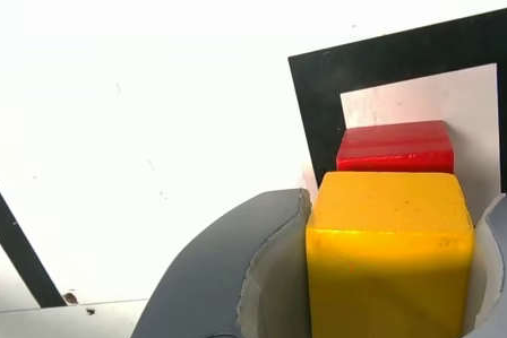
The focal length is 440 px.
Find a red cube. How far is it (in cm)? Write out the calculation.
Pixel: (407, 146)
Edges: (341, 146), (450, 146)
Span in the image = 450 - 341 = 109 px
Physical span ≈ 4.0 cm
Distance from the camera = focal length * physical span / span in the image = 440 * 4.0 / 109 = 16.1 cm
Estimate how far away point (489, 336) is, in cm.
6.5
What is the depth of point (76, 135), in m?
0.210
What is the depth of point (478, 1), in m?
0.159
